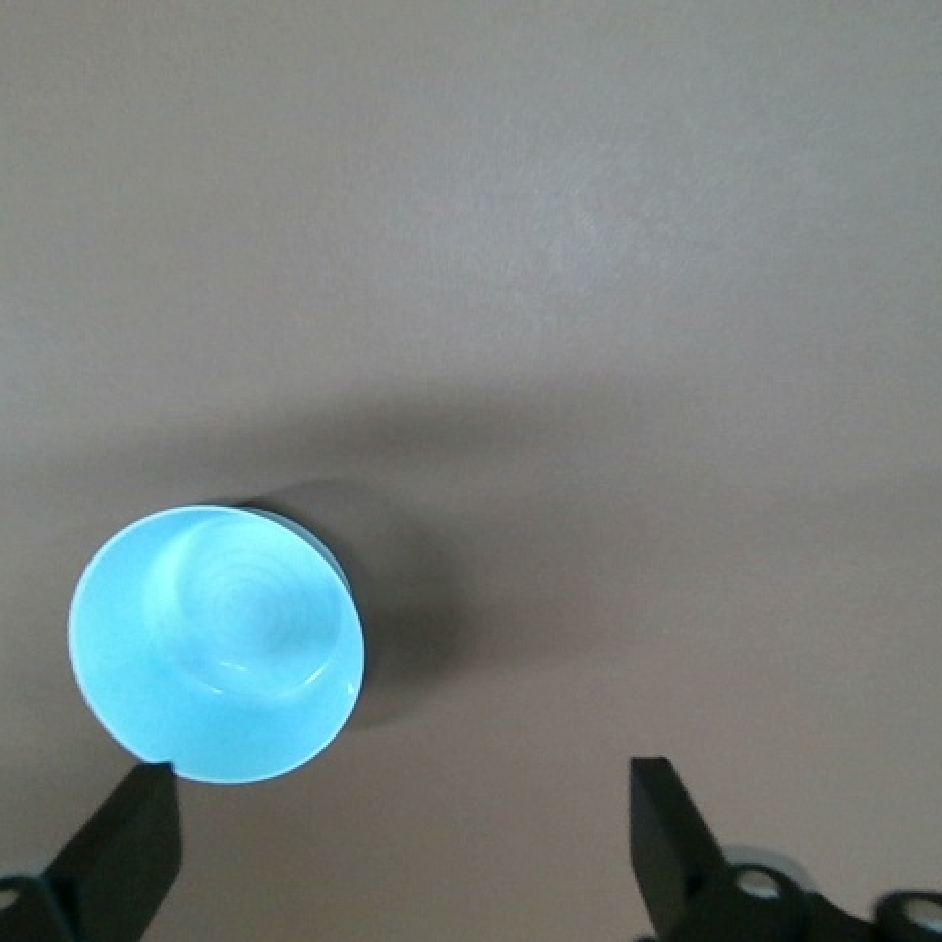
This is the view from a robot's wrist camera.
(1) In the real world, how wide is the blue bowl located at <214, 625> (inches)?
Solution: 4.7 in.
